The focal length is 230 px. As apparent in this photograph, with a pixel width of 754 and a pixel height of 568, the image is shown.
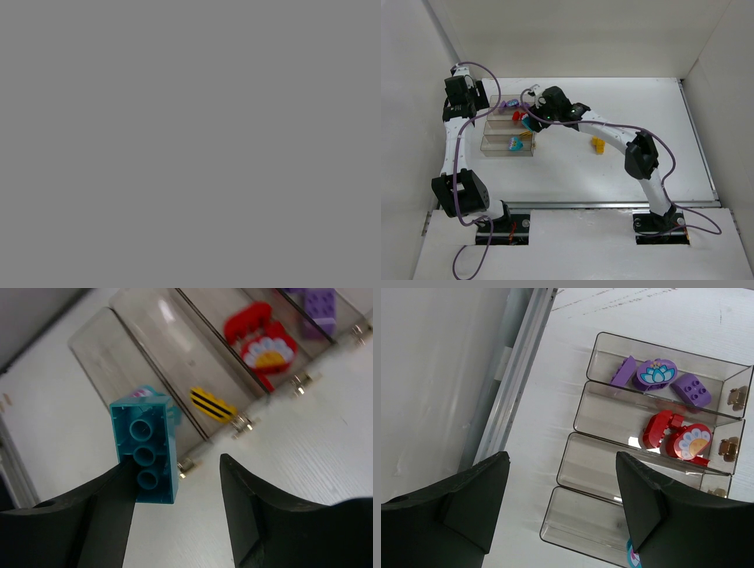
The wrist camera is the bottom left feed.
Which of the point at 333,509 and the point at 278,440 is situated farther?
the point at 278,440

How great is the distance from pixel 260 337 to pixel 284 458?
14.8 cm

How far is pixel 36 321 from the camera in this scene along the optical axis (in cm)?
44.7

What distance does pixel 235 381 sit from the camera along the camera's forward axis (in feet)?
0.996

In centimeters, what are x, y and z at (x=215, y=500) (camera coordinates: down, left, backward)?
(9.1, -3.6, -29.5)

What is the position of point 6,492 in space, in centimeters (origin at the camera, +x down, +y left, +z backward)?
(10.5, 30.3, -38.2)

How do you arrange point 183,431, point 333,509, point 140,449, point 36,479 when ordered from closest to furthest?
point 333,509 → point 140,449 → point 183,431 → point 36,479

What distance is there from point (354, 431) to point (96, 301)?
423 mm

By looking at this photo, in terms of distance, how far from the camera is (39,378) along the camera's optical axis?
0.392 meters

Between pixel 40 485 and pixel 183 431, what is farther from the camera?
pixel 40 485

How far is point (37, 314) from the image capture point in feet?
1.440

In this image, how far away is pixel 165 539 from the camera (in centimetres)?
30.6

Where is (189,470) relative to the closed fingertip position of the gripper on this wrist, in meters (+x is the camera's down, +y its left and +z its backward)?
(0.028, -0.008, -0.115)

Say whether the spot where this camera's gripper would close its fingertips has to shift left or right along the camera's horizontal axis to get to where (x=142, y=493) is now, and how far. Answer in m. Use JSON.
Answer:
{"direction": "left", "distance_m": 0.023}

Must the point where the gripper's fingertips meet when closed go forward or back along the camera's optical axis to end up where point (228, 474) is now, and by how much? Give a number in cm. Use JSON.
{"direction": "back", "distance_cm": 2.9}

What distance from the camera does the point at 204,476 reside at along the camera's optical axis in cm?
30.2

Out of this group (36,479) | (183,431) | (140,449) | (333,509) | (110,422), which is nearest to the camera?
(333,509)

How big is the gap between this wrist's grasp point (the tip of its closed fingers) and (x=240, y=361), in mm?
145

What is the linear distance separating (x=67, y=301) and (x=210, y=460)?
1.401 feet

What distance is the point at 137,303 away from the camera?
0.358m

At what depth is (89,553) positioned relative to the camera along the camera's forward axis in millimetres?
75

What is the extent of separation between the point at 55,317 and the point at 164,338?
0.281 meters

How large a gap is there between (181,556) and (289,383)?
0.252m

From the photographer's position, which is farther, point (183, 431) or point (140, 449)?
point (183, 431)

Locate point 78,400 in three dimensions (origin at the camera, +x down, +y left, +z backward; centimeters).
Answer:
(-4.6, 17.5, -36.6)

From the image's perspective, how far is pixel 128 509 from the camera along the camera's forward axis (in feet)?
0.394

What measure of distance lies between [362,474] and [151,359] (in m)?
0.305
